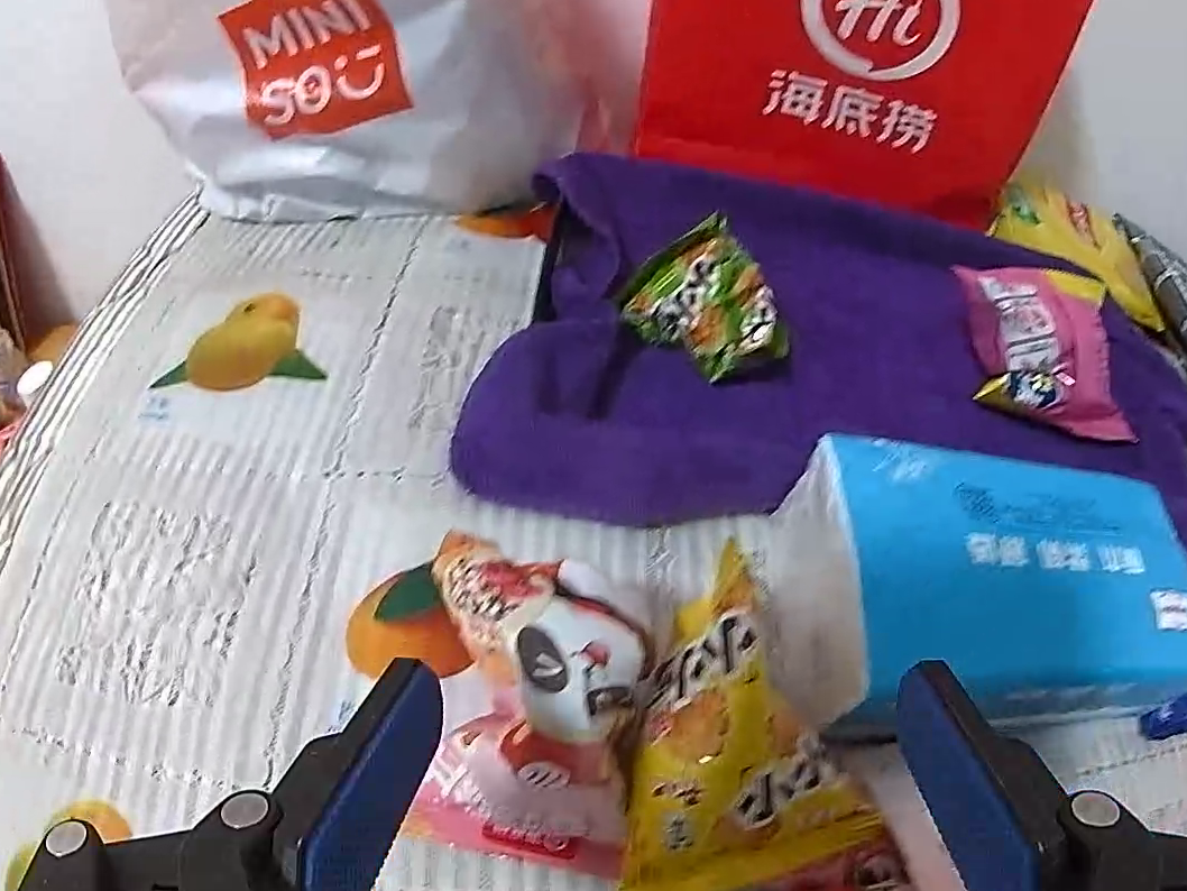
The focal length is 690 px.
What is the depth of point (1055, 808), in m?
0.070
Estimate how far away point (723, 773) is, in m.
0.147
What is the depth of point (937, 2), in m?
0.273
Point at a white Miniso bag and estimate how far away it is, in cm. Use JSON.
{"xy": [334, 7], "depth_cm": 23.0}
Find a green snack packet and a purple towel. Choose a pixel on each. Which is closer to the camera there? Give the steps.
Green snack packet: pixel (702, 295), depth ≈ 26.9 cm
Purple towel: pixel (590, 422), depth ≈ 22.4 cm
Comparison: 22.4 < 26.9
Closer to the camera: purple towel
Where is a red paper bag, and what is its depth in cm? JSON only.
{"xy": [871, 2], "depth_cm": 27.8}
